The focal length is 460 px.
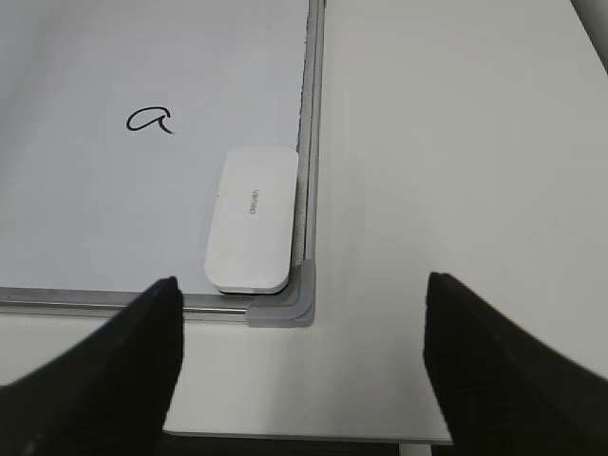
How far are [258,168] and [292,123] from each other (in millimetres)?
73

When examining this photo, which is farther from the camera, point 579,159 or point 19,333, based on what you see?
point 579,159

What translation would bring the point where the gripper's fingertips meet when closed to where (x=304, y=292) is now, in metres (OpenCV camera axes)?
(0.000, 0.037, 0.237)

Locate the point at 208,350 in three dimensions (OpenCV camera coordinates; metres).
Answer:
(-0.073, 0.104, 0.347)

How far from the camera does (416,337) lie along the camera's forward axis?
0.349 m

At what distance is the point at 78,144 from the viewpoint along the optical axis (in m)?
0.461

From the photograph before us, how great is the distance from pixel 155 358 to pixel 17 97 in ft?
1.675

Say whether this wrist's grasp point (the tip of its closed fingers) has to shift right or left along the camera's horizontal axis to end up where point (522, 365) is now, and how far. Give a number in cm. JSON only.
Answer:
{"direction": "right", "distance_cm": 3.7}

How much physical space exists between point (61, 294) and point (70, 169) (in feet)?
0.432

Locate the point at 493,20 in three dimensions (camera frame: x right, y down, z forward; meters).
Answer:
(0.225, -0.229, 0.564)

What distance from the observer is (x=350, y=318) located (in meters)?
0.358

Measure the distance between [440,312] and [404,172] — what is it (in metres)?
0.341

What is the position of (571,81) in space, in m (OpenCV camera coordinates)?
(0.282, -0.138, 0.500)

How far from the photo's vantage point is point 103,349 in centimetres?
8.4

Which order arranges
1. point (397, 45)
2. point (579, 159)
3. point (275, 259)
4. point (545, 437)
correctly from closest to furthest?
point (545, 437)
point (275, 259)
point (579, 159)
point (397, 45)

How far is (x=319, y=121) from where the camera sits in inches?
18.72

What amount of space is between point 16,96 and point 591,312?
22.85 inches

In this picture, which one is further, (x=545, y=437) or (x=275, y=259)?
(x=275, y=259)

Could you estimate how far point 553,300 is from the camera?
1.187 ft

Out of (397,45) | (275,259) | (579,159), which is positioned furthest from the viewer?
(397,45)

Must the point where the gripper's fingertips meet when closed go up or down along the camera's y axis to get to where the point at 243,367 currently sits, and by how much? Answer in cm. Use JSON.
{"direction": "down", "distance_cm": 8.8}

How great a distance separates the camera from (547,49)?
20.89 inches

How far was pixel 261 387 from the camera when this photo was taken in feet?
1.088

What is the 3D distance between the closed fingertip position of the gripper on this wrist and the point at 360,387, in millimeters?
234

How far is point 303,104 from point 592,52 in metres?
0.333

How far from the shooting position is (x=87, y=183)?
0.433 m

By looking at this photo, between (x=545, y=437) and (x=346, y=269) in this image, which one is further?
(x=346, y=269)
